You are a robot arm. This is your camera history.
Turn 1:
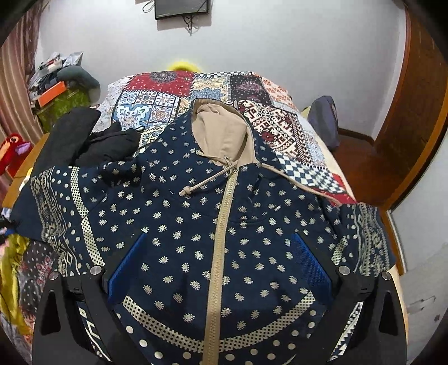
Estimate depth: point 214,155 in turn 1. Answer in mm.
About 296mm.
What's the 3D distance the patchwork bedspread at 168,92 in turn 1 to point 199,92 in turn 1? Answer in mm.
About 112mm.
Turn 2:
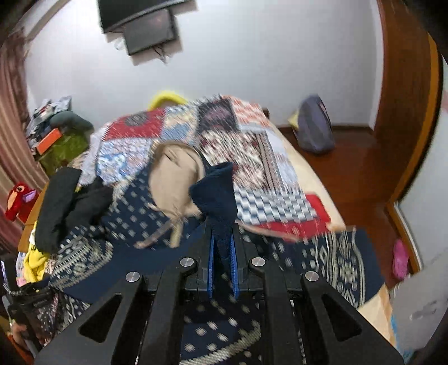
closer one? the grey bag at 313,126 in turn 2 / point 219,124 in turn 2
Point 219,124 in turn 2.
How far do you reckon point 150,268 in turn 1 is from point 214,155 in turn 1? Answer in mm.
About 205mm.
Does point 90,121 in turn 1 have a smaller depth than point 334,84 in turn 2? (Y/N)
Y.
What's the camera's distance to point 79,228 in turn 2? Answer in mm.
About 274mm.
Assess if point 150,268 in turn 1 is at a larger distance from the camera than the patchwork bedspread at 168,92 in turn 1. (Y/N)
N.
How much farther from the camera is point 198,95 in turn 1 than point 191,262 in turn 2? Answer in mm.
475mm.
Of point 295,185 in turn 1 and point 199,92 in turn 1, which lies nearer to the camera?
Point 295,185 in turn 1.
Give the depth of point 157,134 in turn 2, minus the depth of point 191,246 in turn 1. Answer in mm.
398mm.
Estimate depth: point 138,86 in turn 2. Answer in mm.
About 1144mm.
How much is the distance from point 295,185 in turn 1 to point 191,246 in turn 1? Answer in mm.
About 191mm.
